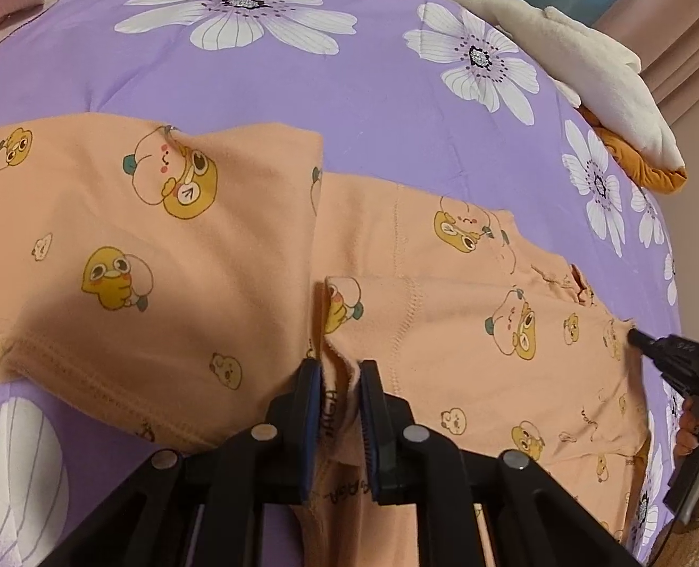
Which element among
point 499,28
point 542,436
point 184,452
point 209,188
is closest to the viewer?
point 184,452

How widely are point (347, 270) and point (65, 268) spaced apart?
107 millimetres

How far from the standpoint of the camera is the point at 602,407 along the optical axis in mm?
189

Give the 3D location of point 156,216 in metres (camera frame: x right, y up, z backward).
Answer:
(-0.075, 0.027, -0.109)

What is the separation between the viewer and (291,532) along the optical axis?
0.275ft

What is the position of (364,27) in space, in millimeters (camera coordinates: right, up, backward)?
(20, 301, -298)

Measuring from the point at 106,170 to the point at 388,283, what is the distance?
129 mm

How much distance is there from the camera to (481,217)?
0.662 feet

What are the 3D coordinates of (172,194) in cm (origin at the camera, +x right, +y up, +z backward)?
(-7.2, 3.7, -11.5)

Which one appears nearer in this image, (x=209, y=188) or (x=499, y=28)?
(x=209, y=188)

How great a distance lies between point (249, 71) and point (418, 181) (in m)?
0.135

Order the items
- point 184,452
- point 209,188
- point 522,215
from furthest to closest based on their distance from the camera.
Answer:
point 522,215 → point 209,188 → point 184,452

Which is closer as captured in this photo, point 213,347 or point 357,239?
point 213,347

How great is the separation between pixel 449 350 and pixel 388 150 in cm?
13.1

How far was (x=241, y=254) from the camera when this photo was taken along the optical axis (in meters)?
0.111

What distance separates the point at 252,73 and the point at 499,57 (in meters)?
0.407

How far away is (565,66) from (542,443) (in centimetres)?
69.0

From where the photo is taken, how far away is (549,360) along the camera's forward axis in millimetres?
178

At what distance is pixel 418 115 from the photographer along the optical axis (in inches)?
9.53

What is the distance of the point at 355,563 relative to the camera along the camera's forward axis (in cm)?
8.3

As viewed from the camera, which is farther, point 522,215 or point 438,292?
point 522,215

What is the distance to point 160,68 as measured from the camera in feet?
0.472

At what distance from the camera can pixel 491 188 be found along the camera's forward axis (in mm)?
243
